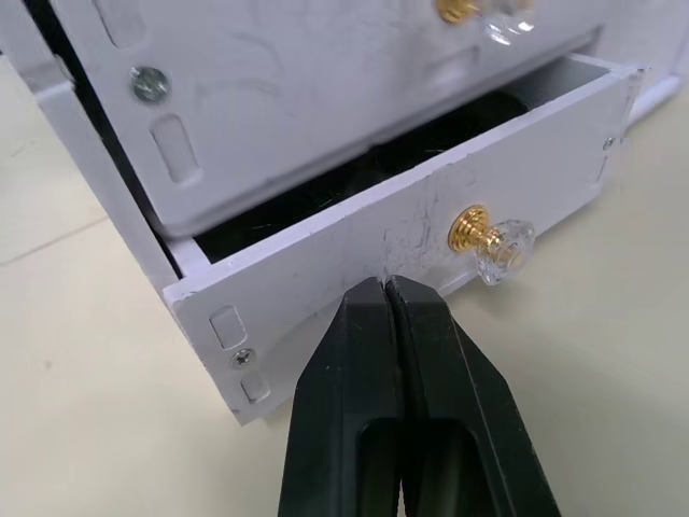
Q1. Compute the norm of the vector from the surface at (566, 123) to the surface at (451, 346). Give it in inches. Roughly is fine.
A1. about 3 inches

Q2. Compute the norm of the vector from the surface at (458, 364) to the surface at (58, 106). Give it in inches. Roughly is fine.
A2. about 3 inches

Q3. Compute the norm of the vector from the surface at (251, 193) to the surface at (508, 327). Give it in inches. Roughly is fine.
A3. about 4 inches

Q4. From the camera's viewpoint, is the surface at (251, 193) closer in than the surface at (566, 123)?
A4. yes

Q5. how far away is the surface at (58, 106) from the camera in this shot
Give it in inches. Roughly is fine.
A5. about 3 inches

Q6. How far off is the surface at (407, 111) from whoever took this picture? Give it in inches. Roughly is fine.
A6. about 4 inches

